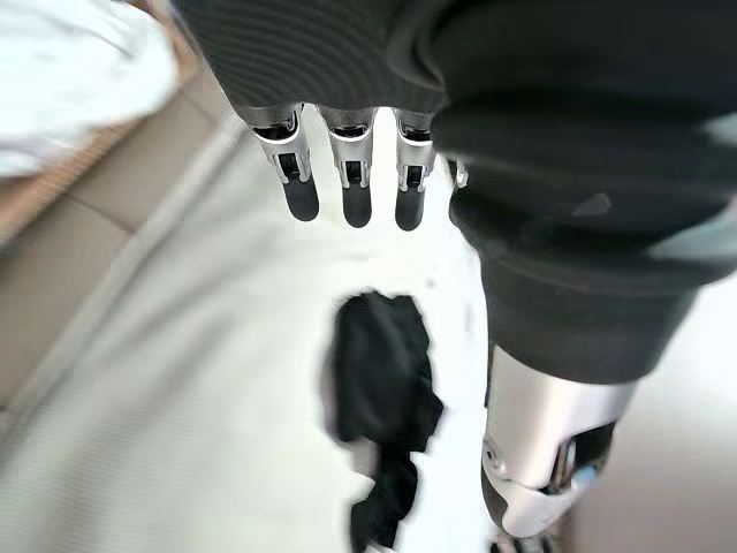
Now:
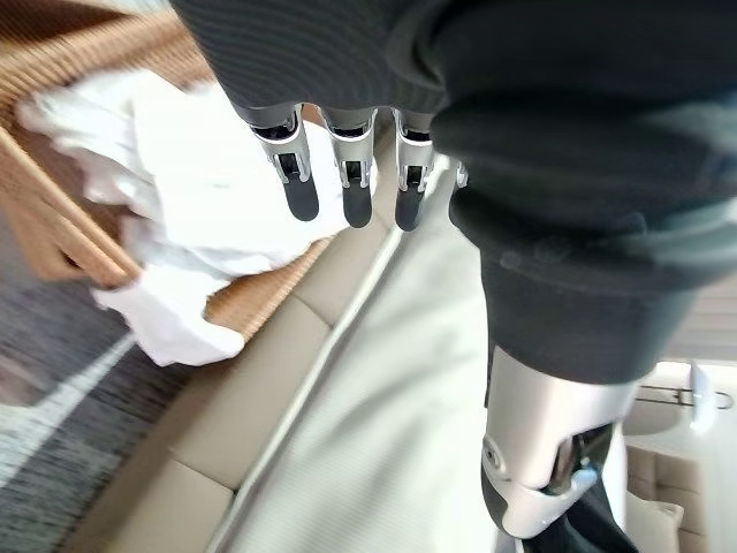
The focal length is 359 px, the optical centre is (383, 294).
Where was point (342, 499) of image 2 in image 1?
[135, 405]
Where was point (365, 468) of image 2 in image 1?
[163, 372]
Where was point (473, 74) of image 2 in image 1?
on the gripper
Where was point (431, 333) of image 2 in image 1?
[246, 230]
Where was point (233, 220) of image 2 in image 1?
out of view
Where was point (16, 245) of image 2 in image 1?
out of view
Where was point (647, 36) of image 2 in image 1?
on the gripper
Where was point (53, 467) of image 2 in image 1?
out of view
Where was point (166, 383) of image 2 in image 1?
out of view
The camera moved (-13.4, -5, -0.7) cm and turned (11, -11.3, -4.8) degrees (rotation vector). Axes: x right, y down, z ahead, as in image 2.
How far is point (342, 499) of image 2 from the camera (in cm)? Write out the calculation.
Same point in image 1: (135, 405)
Lens distortion: small
Corrected for the turn = (135, 405) rotated by (-11, 11.3, 4.8) degrees = (205, 450)
Shift in x = 205 - 342 = -137 px
Pixels from centre = 205 - 383 = -178 px
Depth = (focal length * move right - pixels from centre * move ahead) / shift = (359 * (-13.4) - (-178) * (-0.7)) / (-137) = (-4810.6 - 124.6) / (-137) = -4935.2 / (-137) = 36.0 cm
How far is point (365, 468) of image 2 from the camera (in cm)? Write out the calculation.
Same point in image 1: (163, 372)
Lens distortion: small
Corrected for the turn = (163, 372) rotated by (-11, 11.3, 4.8) degrees = (234, 421)
Shift in x = 234 - 365 = -131 px
Pixels from centre = 234 - 383 = -149 px
Depth = (focal length * move right - pixels from centre * move ahead) / shift = (359 * (-13.4) - (-149) * (-0.7)) / (-131) = (-4810.6 - 104.3) / (-131) = -4914.9 / (-131) = 37.5 cm
